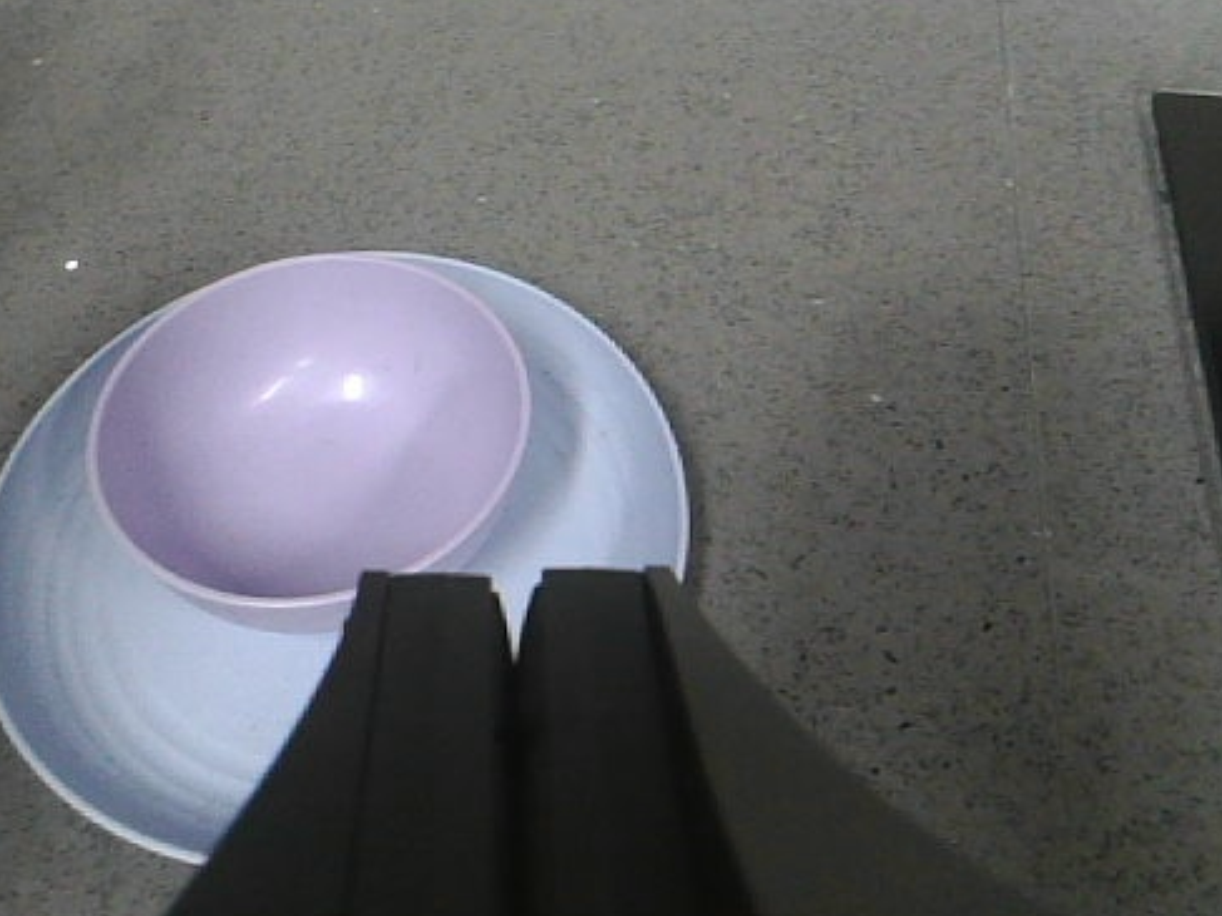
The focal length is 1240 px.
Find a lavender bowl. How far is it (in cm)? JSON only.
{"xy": [317, 422], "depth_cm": 43.1}
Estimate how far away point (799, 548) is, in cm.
40.9
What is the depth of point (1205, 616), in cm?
39.0
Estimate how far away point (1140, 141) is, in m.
0.535
